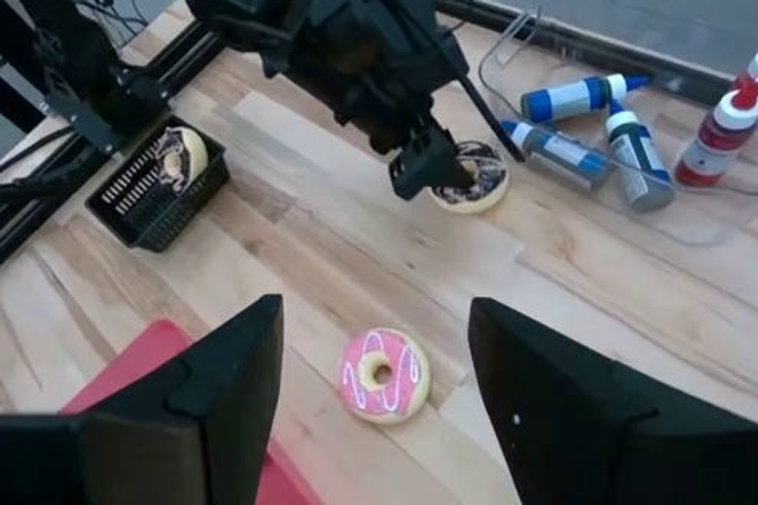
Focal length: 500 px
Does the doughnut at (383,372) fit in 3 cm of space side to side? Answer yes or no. no
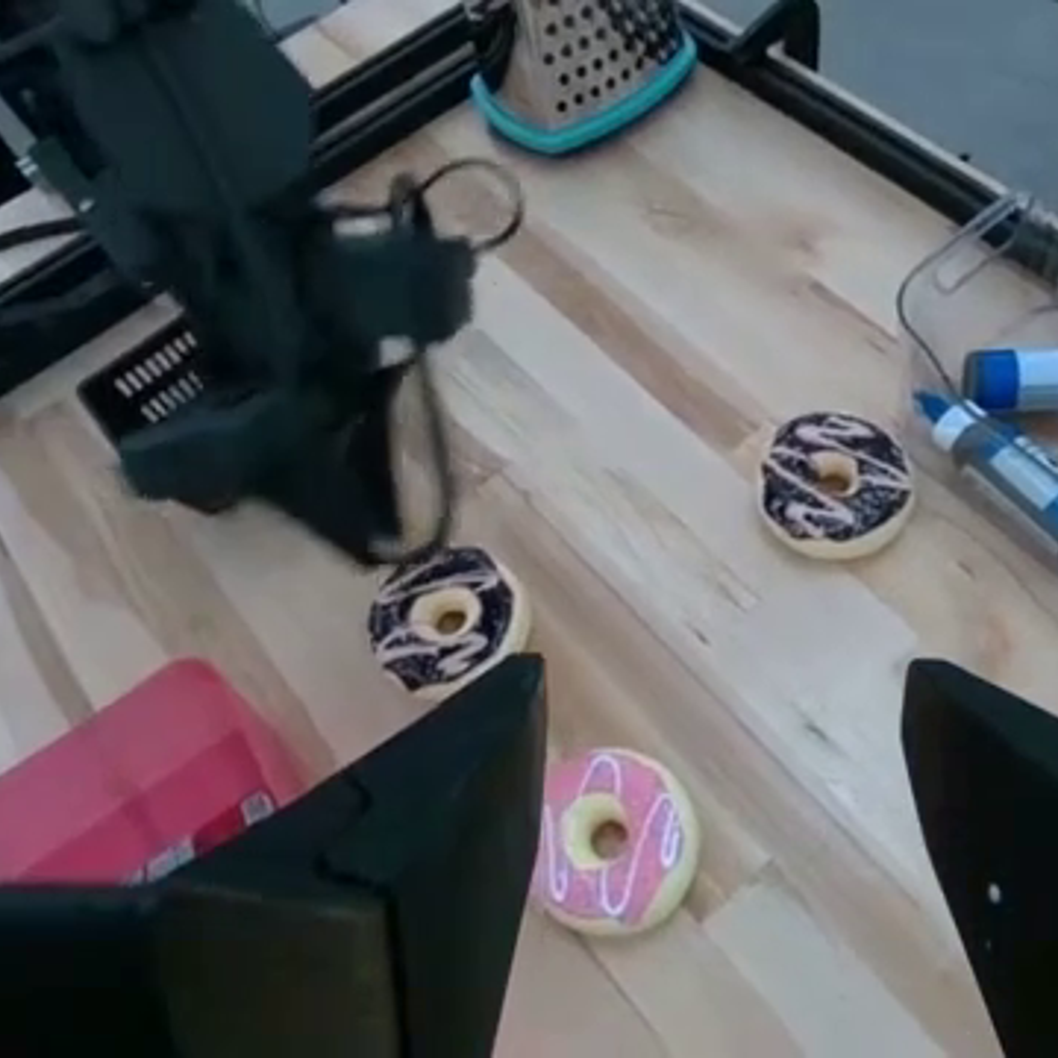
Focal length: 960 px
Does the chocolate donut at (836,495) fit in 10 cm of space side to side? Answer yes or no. yes
